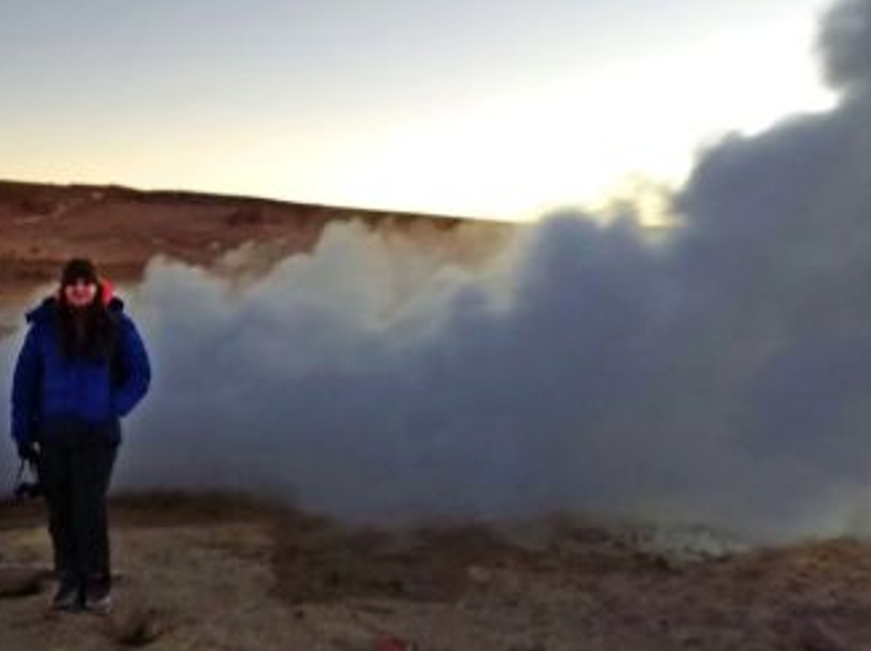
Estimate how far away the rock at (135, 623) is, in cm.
477.7
